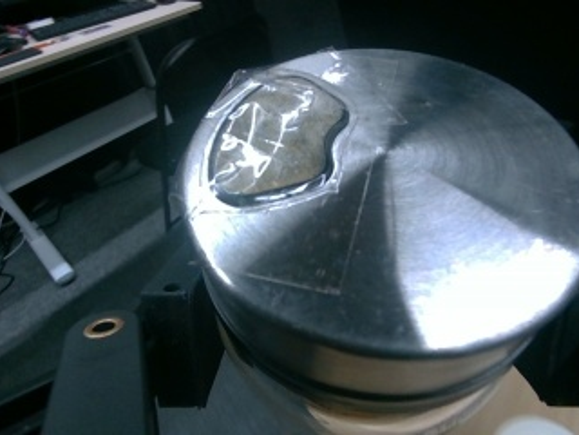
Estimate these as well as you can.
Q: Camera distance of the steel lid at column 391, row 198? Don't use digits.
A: six centimetres
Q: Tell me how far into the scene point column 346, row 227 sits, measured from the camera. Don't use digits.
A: six centimetres
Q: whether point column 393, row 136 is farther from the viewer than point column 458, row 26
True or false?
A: false
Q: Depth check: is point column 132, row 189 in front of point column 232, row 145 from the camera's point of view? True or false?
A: false
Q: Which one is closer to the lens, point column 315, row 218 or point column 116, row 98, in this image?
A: point column 315, row 218
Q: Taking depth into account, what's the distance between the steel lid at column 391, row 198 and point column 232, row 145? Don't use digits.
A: three centimetres
